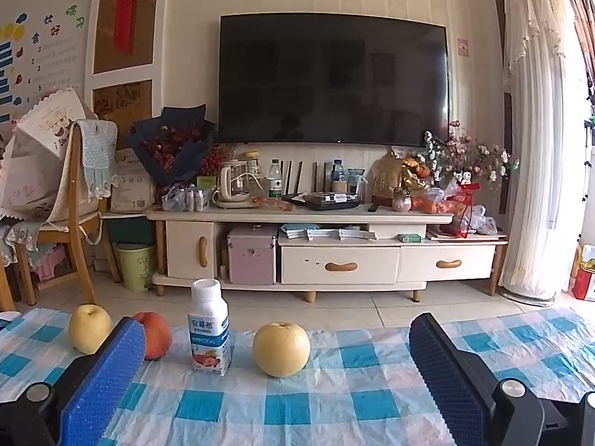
estimated width of the bottle at (209,312): 54 millimeters
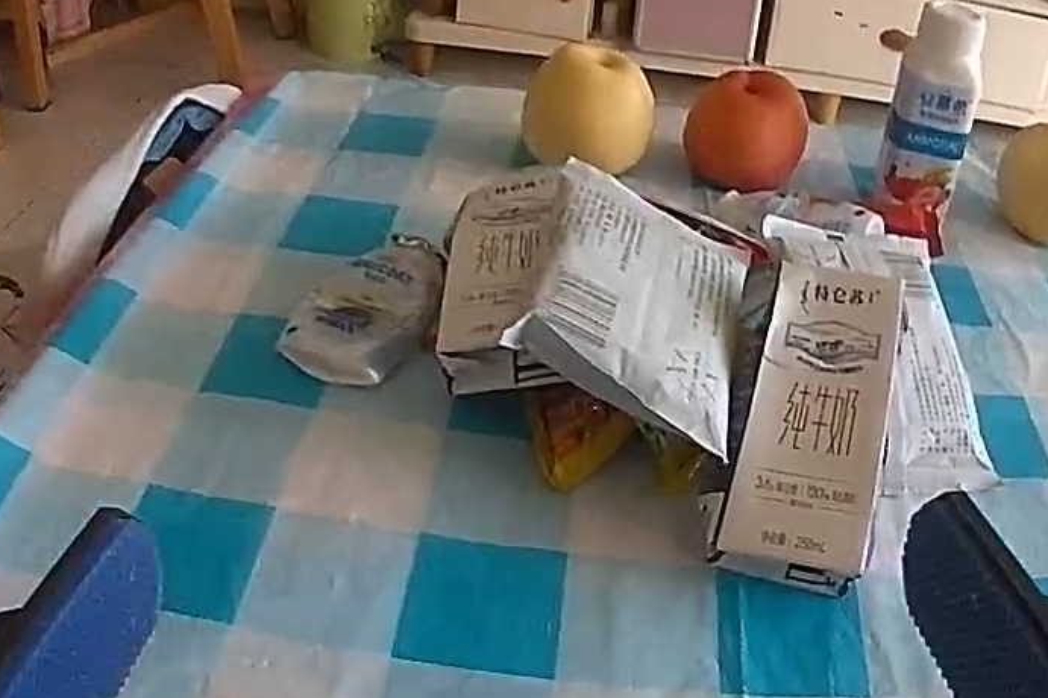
estimated width of the red apple at (749,126): 74 millimeters
